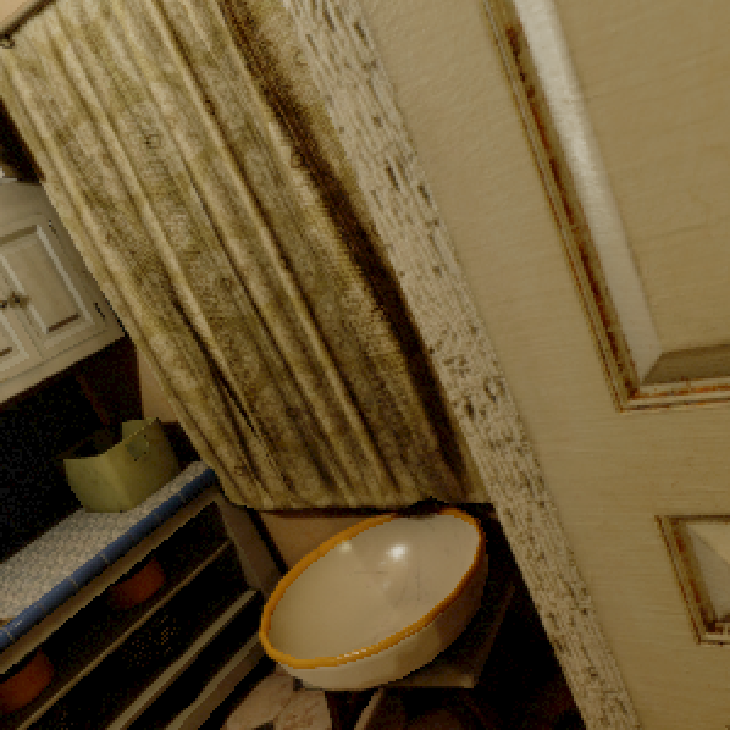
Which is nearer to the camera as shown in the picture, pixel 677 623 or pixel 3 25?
pixel 677 623

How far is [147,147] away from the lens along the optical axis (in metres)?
2.34

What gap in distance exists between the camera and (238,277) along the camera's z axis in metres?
2.37

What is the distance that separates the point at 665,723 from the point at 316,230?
1.39m

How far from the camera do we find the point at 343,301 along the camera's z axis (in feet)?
6.88

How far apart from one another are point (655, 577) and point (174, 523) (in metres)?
2.13

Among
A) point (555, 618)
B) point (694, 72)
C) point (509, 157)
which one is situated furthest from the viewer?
point (555, 618)

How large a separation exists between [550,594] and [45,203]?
2.32 m

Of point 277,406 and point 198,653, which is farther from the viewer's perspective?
point 198,653

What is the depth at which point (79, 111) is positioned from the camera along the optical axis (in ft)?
7.86

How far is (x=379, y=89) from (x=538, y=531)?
65cm

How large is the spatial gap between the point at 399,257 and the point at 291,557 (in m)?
2.30

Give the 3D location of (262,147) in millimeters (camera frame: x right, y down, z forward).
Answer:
(-258, -576, 2132)

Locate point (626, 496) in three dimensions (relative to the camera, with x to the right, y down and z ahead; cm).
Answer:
(34, 17, 97)

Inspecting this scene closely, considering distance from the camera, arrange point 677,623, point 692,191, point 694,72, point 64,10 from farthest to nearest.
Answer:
point 64,10, point 677,623, point 692,191, point 694,72

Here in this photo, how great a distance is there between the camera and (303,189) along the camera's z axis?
1.99 metres

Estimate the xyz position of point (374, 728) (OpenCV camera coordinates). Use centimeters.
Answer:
(4, 117, 251)

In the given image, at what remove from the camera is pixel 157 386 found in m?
3.10

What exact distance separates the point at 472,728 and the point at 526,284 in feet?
6.06

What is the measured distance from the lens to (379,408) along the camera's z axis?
91.5 inches

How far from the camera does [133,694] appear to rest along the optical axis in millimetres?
2801

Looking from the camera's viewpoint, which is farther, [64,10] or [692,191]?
[64,10]

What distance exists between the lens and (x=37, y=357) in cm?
273
